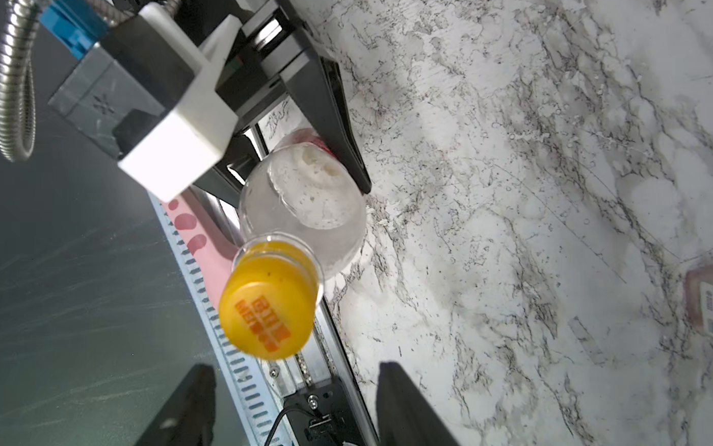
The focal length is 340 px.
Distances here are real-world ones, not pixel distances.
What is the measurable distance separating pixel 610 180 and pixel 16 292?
627 millimetres

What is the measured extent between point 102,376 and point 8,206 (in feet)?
0.656

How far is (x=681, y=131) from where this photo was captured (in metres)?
0.372

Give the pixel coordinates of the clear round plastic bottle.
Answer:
(303, 201)

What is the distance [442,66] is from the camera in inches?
13.03

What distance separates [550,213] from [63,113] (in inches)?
15.66

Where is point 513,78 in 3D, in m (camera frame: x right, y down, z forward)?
(0.144, -0.129, 0.342)

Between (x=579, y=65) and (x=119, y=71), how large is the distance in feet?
1.282

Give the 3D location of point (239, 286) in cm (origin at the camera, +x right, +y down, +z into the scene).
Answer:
(-3.3, 1.6, 9.2)

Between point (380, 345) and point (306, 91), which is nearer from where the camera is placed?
point (306, 91)

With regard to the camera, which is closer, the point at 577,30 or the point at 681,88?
the point at 577,30

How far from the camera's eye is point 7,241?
31.5 centimetres

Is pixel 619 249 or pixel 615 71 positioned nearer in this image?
pixel 615 71

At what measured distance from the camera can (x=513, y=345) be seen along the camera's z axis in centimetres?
40.2

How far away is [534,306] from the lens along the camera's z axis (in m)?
0.395

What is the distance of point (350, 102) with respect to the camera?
1.074 feet

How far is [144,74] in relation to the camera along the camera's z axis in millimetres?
84

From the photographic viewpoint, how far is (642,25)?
34.6 cm
